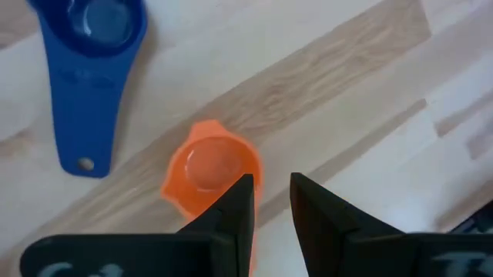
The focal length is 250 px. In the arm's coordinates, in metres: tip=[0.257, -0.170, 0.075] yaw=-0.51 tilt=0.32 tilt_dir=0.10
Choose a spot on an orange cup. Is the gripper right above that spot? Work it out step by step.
Orange cup: at (209, 171)
Going straight down, the gripper lands at: (240, 155)
Gap right in the image: about -0.020 m
Gap up in the image: about -0.013 m
Image right, in the arm's axes = (cos(yaw), sin(yaw)) = (cos(-0.51), sin(-0.51)) = (0.873, -0.488)
Image up, in the arm's axes = (-sin(yaw), cos(yaw)) = (0.488, 0.873)
Move = gap right * image right + gap up * image up = -0.020 * (0.873, -0.488) + (-0.013) * (0.488, 0.873) = (-0.024, -0.002) m
New position = tip + move = (0.257, -0.170) + (-0.024, -0.002) = (0.233, -0.172) m
Length of the move = sqrt((-0.024)^2 + (-0.002)^2) = 0.024 m
Lined up (within 0.02 m)? 0.024 >= 0.02, so no
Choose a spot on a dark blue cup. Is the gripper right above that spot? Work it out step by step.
Dark blue cup: at (91, 69)
Going straight down, the gripper lands at: (240, 155)
Gap right in the image: about -0.087 m
Gap up in the image: about 0.055 m
Image right, in the arm's axes = (cos(yaw), sin(yaw)) = (cos(-0.51), sin(-0.51)) = (0.873, -0.488)
Image up, in the arm's axes = (-sin(yaw), cos(yaw)) = (0.488, 0.873)
Move = gap right * image right + gap up * image up = -0.087 * (0.873, -0.488) + 0.055 * (0.488, 0.873) = (-0.049, 0.090) m
New position = tip + move = (0.257, -0.170) + (-0.049, 0.090) = (0.208, -0.080) m
Length of the move = sqrt((-0.049)^2 + 0.090^2) = 0.102 m
Lined up (within 0.02 m)? 0.102 >= 0.02, so no
